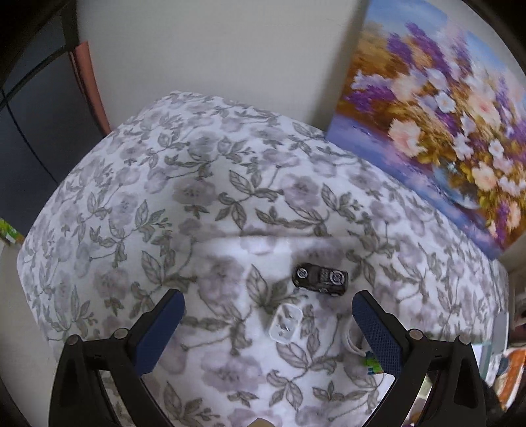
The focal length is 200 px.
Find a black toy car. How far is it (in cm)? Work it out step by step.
Location: (320, 279)
Edges: (317, 292), (323, 266)
Size in pixels = √((323 − 317)² + (292 − 266)²) = 27 px
True size ≈ 3.3 cm
Distance from the camera = focal length × true size ÷ size in pixels = 200 × 3.3 ÷ 27 = 24.4 cm
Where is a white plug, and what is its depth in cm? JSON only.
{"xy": [286, 323], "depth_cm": 18.9}
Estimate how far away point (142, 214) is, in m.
0.273
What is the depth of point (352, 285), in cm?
25.1
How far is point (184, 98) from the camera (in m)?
0.441
